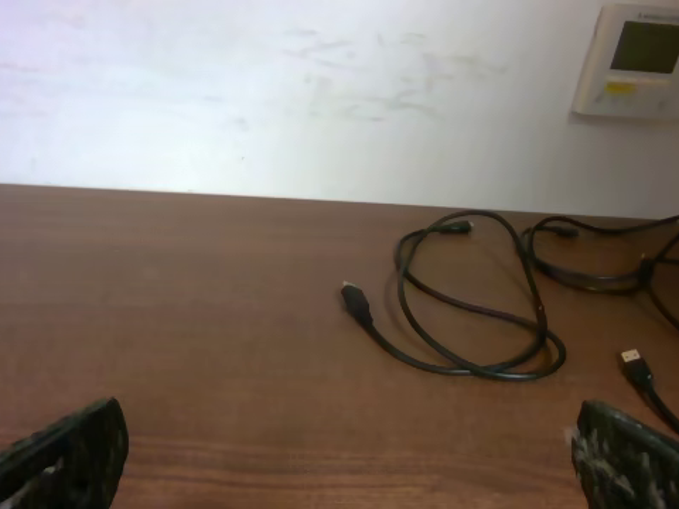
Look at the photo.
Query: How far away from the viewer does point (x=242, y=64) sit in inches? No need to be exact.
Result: 21 in.
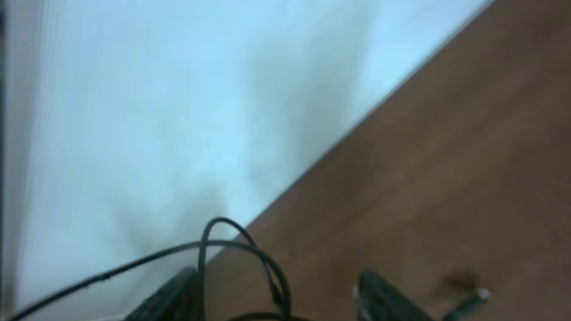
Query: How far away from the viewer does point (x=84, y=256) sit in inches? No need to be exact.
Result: 22 in.
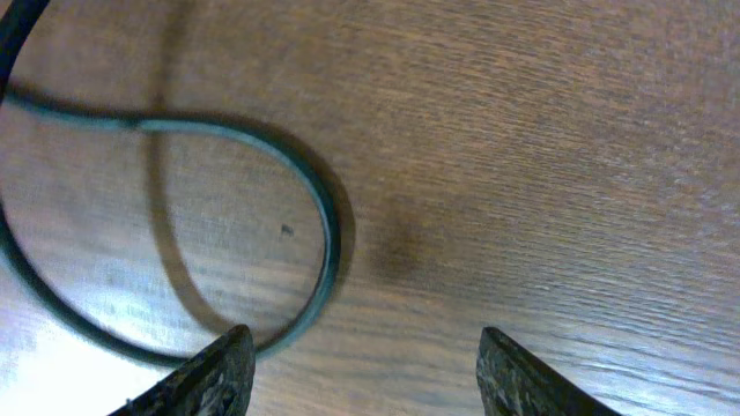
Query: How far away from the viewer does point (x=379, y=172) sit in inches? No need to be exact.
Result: 5 in.
